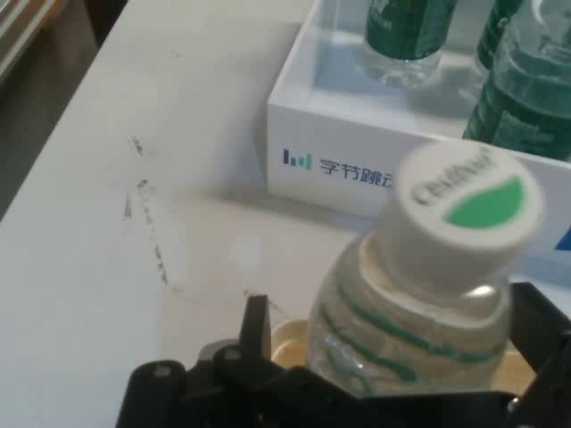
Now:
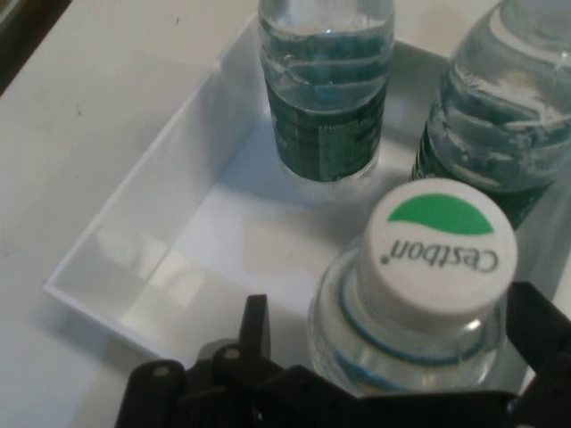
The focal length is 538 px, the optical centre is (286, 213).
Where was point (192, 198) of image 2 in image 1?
[308, 90]
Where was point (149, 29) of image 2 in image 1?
out of view
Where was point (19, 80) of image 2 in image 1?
[112, 40]
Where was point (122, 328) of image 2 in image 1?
[342, 117]
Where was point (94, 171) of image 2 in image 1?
[207, 93]
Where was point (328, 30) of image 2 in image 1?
out of view
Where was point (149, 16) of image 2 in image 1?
out of view
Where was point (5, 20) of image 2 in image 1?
[35, 32]
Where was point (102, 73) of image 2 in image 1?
[185, 30]
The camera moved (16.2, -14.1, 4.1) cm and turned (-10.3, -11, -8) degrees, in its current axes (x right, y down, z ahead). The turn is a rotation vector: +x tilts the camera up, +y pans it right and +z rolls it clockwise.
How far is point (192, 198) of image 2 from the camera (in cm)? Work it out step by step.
Same point in image 1: (308, 90)
Lens distortion: small
Corrected for the turn = (308, 90) rotated by (10.3, 11, 8) degrees = (444, -11)
Parallax in x = 444 - 192 = 252 px
Pixels from centre = 444 - 286 = 158 px
Depth = (focal length · move right - pixels from centre · move ahead) / parallax = (538 · 16.2 - 158 · 4.1) / 252 = (8715.6 - 647.8) / 252 = 8067.8 / 252 = 32.0 cm
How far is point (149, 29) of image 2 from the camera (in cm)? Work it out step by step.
Same point in image 1: out of view, so can't triangulate
Depth by eye ≈ 41.0 cm
